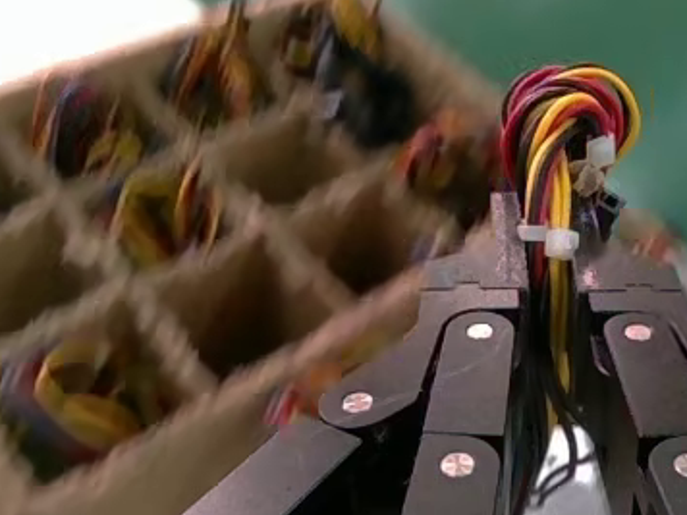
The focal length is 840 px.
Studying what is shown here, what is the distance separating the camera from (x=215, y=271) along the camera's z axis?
0.525 m

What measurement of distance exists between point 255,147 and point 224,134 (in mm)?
29

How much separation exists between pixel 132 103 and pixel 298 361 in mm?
247

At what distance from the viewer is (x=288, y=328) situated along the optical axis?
560 mm

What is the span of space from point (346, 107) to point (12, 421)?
285 mm

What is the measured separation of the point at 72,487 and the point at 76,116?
240 mm

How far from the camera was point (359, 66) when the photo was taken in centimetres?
60.5

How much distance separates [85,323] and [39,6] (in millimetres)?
660

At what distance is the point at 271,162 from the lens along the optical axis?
62.5 centimetres

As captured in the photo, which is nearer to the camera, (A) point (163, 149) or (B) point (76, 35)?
(A) point (163, 149)

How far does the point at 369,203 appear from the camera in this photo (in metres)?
0.578

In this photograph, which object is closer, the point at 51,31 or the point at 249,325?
the point at 249,325

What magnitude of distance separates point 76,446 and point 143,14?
2.312 feet

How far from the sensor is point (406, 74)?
63.5cm

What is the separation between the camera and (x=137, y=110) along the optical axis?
1.988 feet

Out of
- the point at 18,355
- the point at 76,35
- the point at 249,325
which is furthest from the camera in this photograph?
the point at 76,35

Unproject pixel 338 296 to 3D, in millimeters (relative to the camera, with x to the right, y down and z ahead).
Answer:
(-1, 23, 514)

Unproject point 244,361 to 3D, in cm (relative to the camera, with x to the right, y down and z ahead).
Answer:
(-6.4, 7.0, 59.6)

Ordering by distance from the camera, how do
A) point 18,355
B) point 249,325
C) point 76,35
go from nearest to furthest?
point 18,355 < point 249,325 < point 76,35

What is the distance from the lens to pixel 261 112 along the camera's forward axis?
61.6cm

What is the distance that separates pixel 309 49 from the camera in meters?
0.640

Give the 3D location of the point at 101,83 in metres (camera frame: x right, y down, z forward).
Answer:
(-0.159, -0.117, 0.593)

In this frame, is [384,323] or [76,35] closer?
[384,323]
